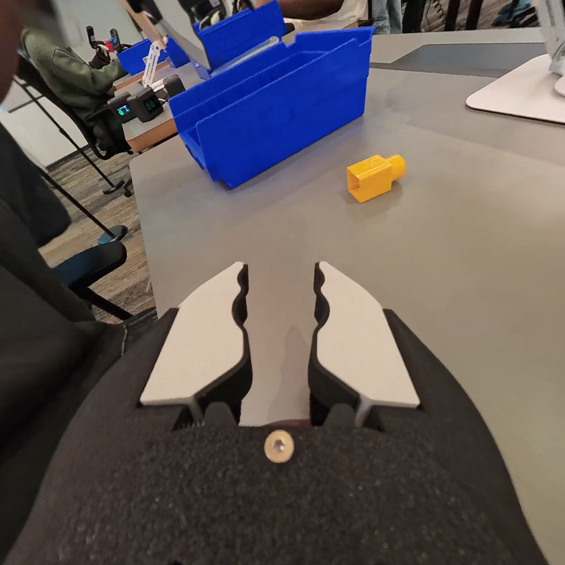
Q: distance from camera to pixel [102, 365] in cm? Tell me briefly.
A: Approximately 29.8cm.
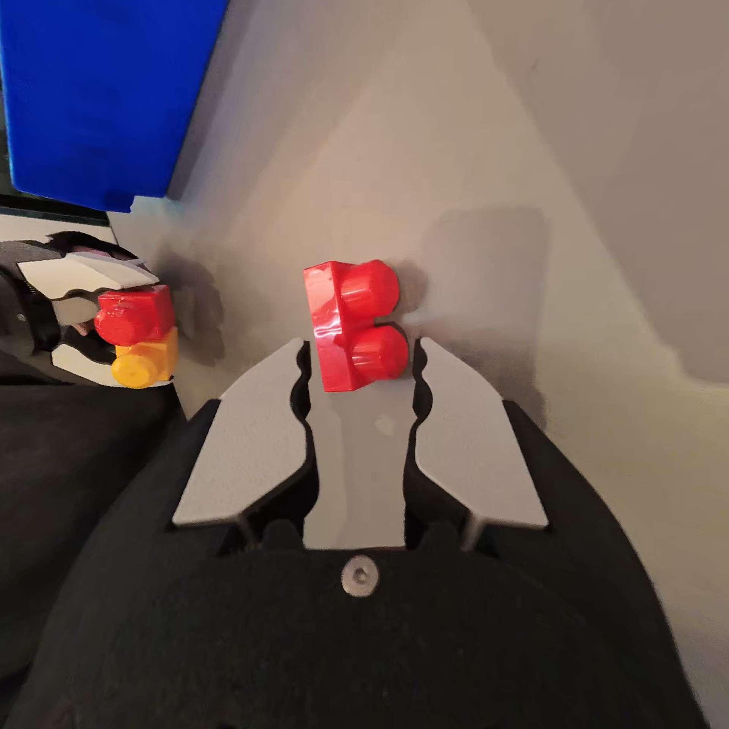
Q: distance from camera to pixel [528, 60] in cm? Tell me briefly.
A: Approximately 10.8cm.
